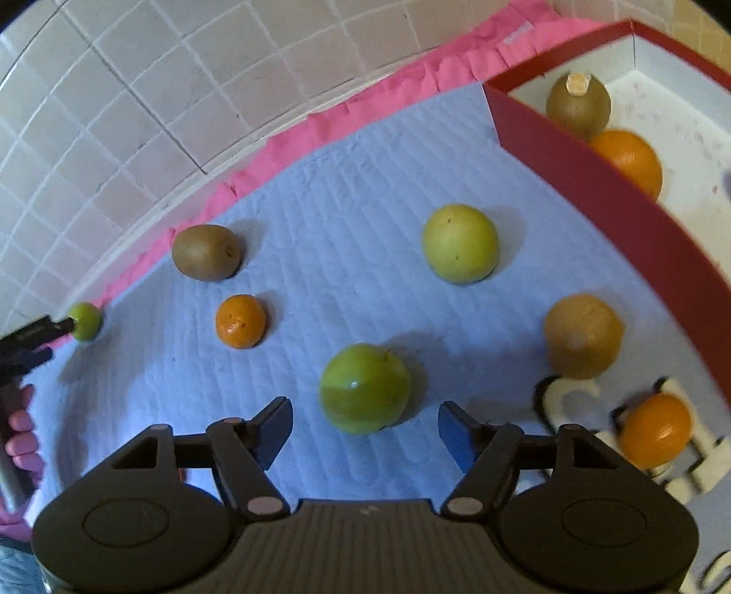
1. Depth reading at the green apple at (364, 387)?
~6.2 inches
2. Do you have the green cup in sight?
no
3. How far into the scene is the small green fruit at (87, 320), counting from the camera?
~12.3 inches
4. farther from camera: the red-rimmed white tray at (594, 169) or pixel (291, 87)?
pixel (291, 87)
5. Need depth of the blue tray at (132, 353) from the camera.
blue tray not found
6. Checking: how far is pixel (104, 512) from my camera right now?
~1.6 inches
